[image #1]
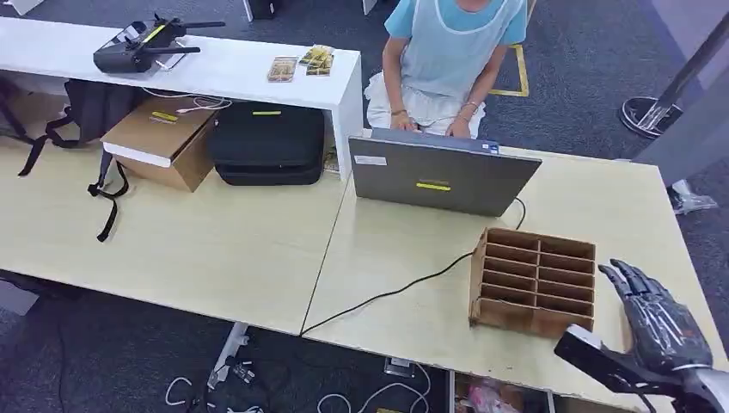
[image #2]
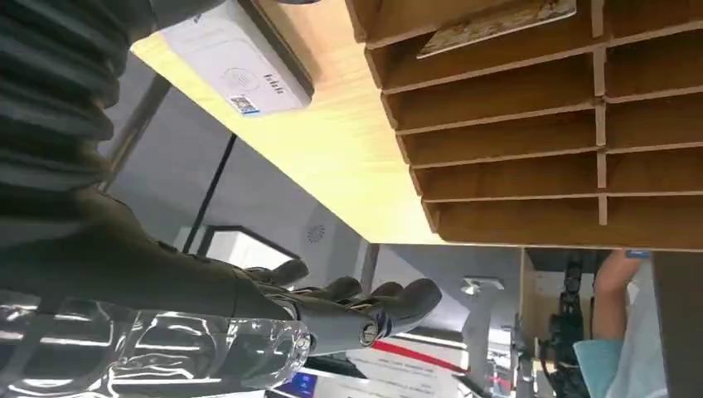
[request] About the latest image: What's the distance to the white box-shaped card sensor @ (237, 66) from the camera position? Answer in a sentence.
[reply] I'd estimate 0.29 metres.
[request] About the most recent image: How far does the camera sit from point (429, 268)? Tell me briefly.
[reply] Roughly 3.44 metres.
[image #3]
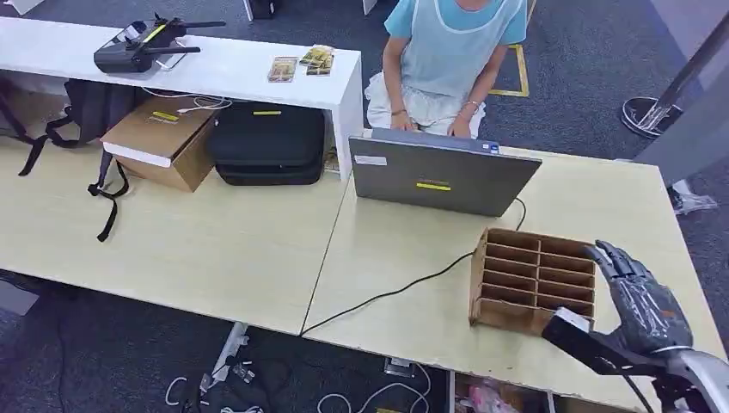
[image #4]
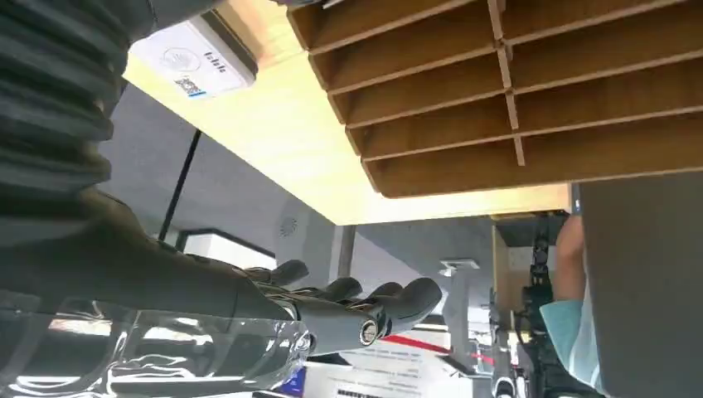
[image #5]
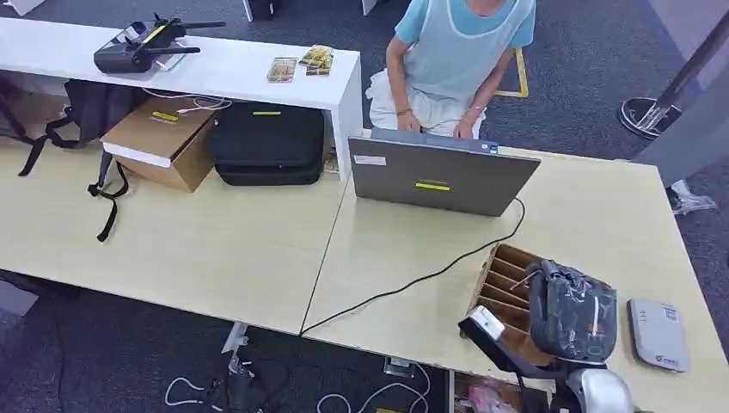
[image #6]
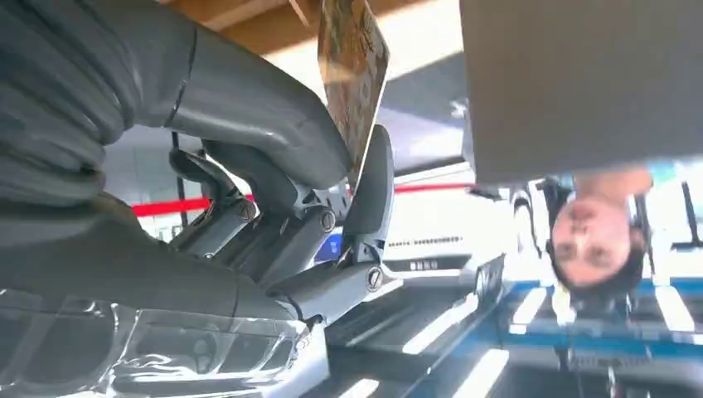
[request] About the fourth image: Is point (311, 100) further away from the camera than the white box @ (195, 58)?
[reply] Yes
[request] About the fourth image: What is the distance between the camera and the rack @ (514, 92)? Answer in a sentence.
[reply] Its depth is about 0.19 metres.
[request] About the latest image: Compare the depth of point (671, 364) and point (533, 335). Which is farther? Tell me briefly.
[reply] Farther: point (533, 335)
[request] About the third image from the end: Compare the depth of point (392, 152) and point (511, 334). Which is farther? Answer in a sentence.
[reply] Point (511, 334) is further.
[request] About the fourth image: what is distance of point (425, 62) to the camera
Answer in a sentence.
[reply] The camera is 0.19 metres from point (425, 62).
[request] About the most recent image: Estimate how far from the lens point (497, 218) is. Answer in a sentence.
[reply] Point (497, 218) sits about 7.10 metres away.
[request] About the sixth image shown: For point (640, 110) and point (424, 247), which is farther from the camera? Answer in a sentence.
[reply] Point (424, 247) is the farther one.
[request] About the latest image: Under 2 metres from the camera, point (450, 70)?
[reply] No
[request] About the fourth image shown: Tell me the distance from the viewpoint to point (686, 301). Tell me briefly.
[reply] Around 0.23 metres.
